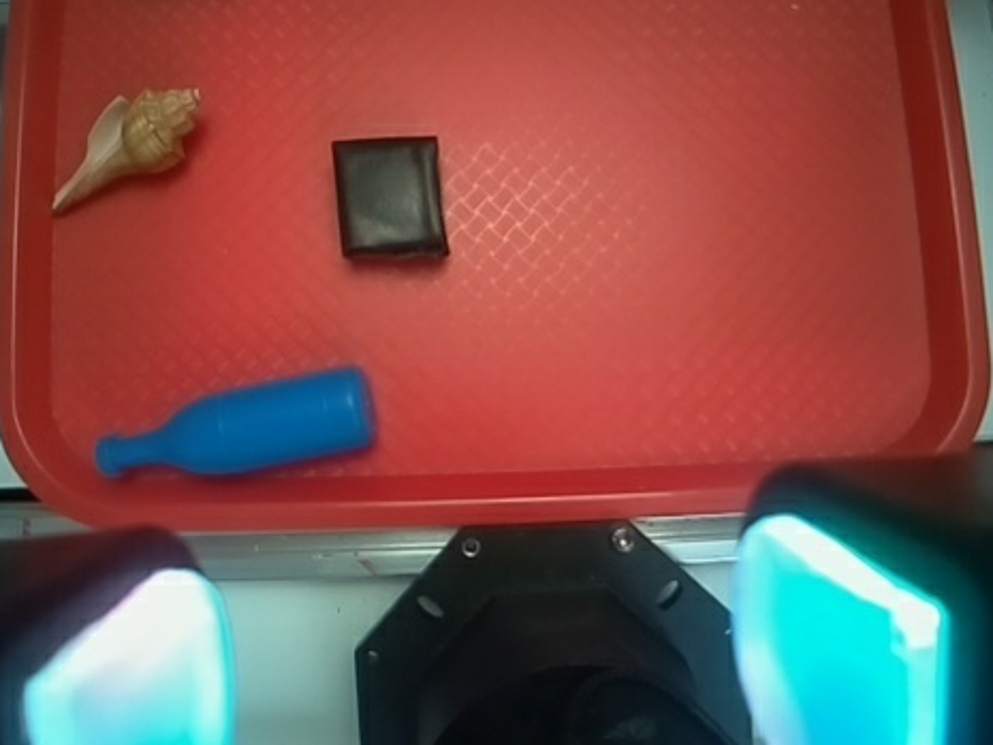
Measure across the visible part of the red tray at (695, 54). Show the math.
True span ≈ 41.5 cm
Edge pixels: (1, 188), (965, 160)
Apparent span = √((965 - 1)² + (188 - 160)²) = 964 px
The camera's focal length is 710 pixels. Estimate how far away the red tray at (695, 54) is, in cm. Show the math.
Distance from the camera = focal length · true span / apparent span = 710 · 41.5 / 964 = 30.6 cm
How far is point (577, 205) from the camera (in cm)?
30.2
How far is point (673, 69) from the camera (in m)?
0.308
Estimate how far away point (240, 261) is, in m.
0.300
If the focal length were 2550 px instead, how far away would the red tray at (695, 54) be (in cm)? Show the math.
Distance from the camera = focal length · true span / apparent span = 2550 · 41.5 / 964 = 109.8 cm
